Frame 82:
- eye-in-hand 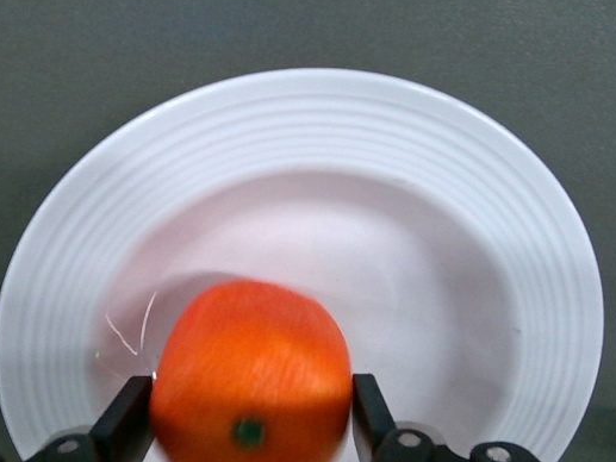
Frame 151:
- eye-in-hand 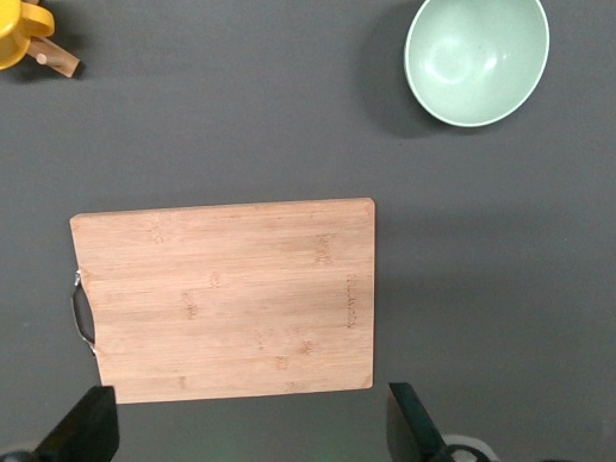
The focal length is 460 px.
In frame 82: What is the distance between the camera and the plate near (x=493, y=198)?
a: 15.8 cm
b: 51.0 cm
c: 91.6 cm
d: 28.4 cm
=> a: 15.8 cm
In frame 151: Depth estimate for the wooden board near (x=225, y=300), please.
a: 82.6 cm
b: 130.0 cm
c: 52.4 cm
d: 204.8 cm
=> c: 52.4 cm
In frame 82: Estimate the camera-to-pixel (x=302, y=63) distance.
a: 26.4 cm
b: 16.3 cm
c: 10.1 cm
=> b: 16.3 cm
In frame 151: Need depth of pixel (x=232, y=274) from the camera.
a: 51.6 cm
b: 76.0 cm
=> a: 51.6 cm
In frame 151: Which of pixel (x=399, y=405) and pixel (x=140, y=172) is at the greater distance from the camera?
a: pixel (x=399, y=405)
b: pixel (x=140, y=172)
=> b: pixel (x=140, y=172)
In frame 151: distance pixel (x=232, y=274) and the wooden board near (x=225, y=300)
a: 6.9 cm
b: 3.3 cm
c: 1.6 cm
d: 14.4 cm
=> b: 3.3 cm
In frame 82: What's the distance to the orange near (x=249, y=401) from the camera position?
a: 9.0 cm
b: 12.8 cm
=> b: 12.8 cm
